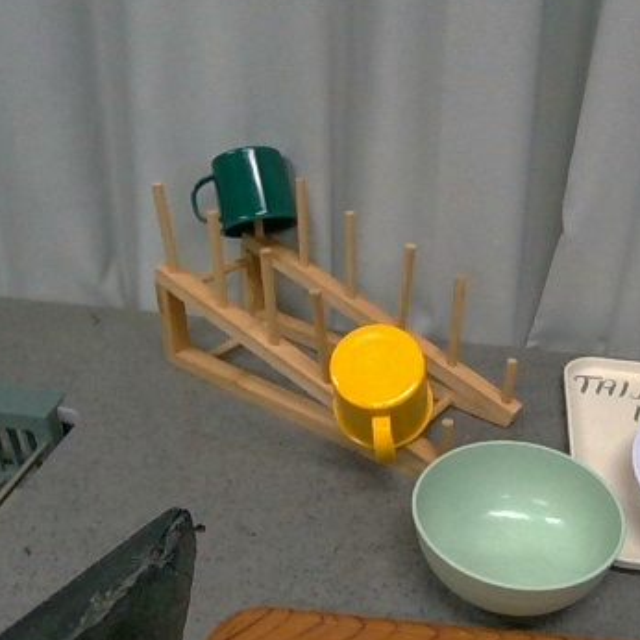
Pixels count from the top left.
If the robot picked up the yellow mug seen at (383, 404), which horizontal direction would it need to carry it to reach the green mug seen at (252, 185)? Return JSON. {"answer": "left"}
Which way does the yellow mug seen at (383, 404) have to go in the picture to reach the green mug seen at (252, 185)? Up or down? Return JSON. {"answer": "up"}
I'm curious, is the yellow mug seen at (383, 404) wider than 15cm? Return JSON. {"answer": false}
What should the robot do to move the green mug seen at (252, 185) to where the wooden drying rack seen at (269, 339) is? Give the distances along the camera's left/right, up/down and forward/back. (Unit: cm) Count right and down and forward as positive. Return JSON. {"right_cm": 3.0, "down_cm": 14.7, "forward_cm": -6.8}
